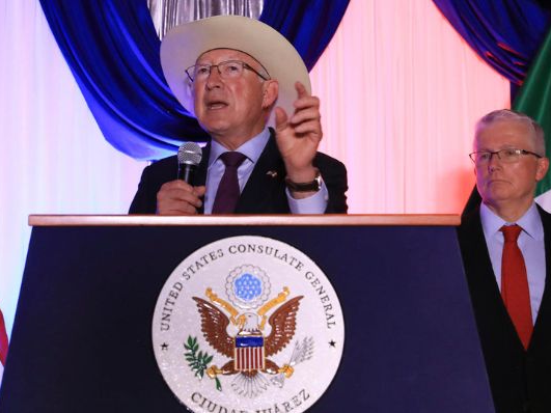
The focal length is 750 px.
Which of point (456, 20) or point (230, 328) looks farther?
point (456, 20)

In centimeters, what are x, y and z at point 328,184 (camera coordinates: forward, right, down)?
(184, 13, -5)

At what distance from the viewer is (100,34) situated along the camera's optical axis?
11.6ft

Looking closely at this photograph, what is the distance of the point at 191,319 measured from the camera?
37.2 inches

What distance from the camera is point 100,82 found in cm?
351

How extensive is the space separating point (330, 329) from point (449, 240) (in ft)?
0.69

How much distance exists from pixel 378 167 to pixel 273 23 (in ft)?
2.90

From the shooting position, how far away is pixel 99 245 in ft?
3.27

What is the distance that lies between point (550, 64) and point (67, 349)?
3.14 meters

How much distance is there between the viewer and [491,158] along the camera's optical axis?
2612mm

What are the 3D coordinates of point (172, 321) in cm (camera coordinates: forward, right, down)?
(95, -13, 14)

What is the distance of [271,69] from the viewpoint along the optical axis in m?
2.27

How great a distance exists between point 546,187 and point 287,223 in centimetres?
270

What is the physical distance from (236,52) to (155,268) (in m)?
1.33

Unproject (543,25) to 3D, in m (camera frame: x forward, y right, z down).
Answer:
(3.73, 1.33, -0.90)

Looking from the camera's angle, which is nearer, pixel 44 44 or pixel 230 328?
pixel 230 328

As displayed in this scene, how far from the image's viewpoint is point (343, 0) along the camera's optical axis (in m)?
3.70

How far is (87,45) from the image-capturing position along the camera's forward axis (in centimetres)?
353

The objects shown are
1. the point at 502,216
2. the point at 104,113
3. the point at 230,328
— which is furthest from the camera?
the point at 104,113

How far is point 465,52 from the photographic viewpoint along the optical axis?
392 cm

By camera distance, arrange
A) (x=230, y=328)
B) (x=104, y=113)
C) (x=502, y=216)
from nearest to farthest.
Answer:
(x=230, y=328), (x=502, y=216), (x=104, y=113)

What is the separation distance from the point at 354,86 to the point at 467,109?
60 centimetres

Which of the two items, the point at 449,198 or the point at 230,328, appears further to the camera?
the point at 449,198
